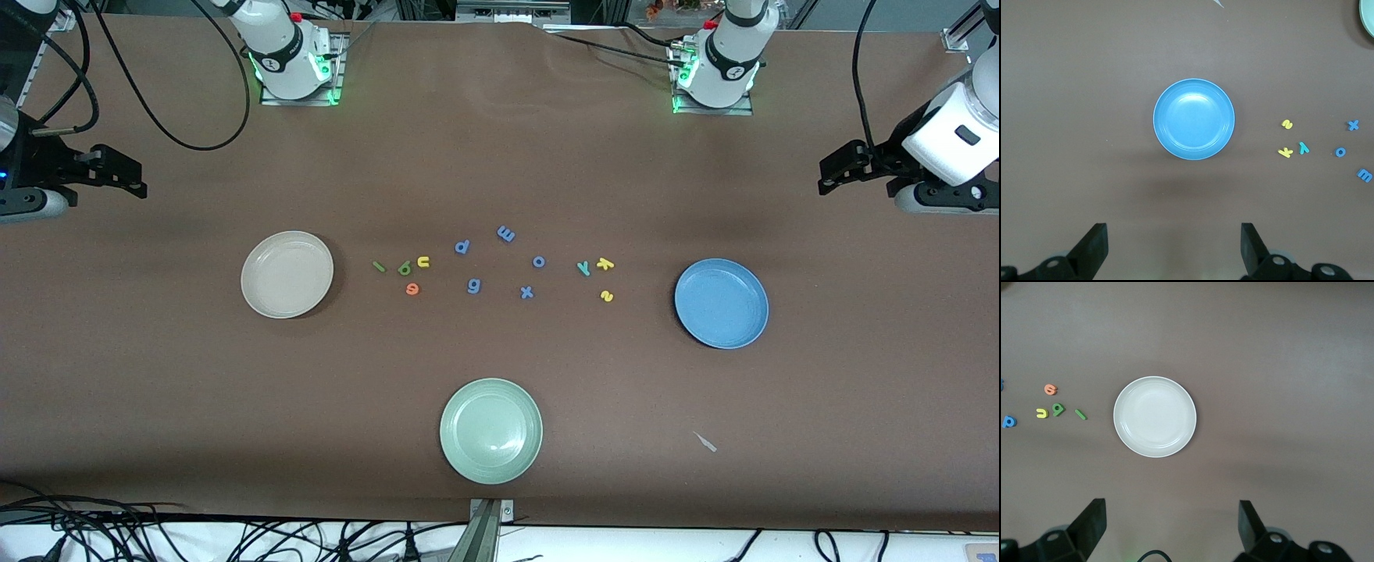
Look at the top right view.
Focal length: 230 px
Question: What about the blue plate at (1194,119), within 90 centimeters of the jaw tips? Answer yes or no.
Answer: yes

